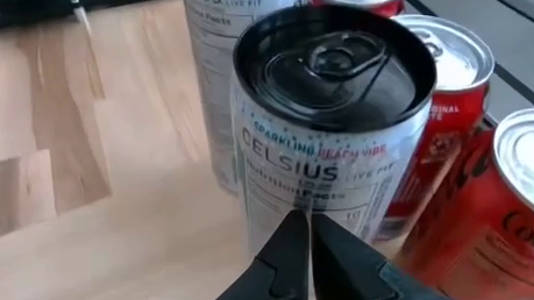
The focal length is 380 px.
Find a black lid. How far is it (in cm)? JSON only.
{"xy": [335, 68], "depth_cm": 11.7}
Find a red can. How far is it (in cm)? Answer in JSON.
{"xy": [528, 235], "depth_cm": 11.7}
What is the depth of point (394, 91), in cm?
11.2
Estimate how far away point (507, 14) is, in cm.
212.7
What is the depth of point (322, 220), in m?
0.10
